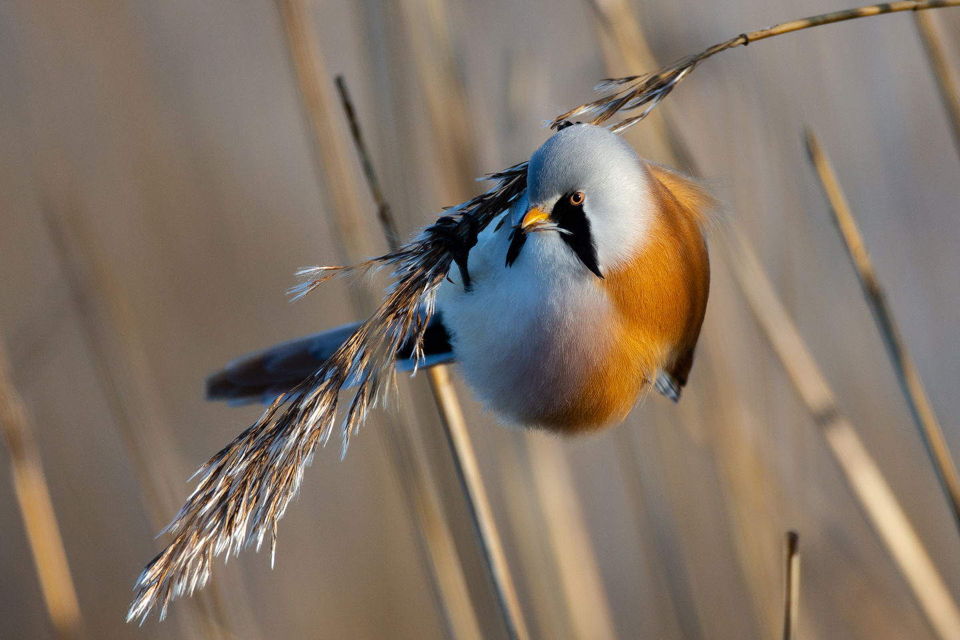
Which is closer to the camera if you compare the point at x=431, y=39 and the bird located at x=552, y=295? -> the bird located at x=552, y=295
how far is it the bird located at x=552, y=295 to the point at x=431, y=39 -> 84mm
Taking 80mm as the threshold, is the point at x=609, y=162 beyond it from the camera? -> yes
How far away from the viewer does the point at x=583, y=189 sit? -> 202mm
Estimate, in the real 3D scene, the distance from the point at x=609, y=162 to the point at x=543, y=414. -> 54mm
